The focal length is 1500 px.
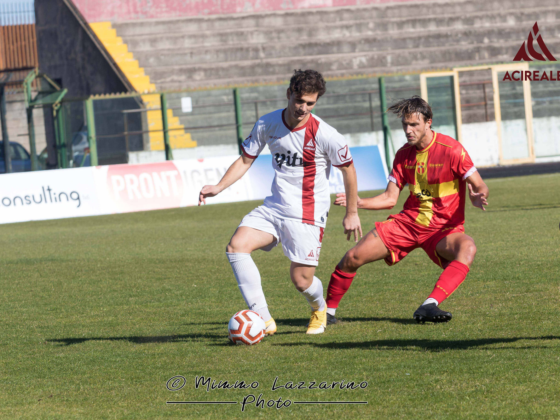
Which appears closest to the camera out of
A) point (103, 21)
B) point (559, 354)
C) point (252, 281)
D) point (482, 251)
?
point (559, 354)

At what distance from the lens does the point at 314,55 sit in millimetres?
54232

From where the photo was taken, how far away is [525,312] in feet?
36.2

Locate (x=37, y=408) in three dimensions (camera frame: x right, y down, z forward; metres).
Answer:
(-1.27, 1.04, 7.79)

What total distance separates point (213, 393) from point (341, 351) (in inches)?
67.7

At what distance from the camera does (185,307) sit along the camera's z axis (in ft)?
43.3

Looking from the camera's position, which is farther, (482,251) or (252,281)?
(482,251)

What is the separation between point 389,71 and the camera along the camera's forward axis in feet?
178

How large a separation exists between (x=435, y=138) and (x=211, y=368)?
3161 millimetres

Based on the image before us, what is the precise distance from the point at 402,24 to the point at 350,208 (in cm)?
4639

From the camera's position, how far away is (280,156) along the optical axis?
10.7 m

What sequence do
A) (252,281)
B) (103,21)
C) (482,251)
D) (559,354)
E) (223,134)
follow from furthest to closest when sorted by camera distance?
(103,21), (223,134), (482,251), (252,281), (559,354)

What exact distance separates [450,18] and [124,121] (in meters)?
18.9

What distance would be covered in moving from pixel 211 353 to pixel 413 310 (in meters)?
2.53

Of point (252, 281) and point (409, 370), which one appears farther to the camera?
point (252, 281)

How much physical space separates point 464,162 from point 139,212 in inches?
905

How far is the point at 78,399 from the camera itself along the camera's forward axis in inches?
316

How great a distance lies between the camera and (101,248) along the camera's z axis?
2204cm

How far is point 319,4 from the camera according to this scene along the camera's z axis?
5702 cm

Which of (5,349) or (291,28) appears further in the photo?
(291,28)

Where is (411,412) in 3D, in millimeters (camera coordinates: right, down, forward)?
(619, 953, 7056)

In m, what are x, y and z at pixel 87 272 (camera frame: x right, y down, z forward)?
(-2.29, 0.74, 17.75)

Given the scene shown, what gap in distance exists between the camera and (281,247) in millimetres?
22517
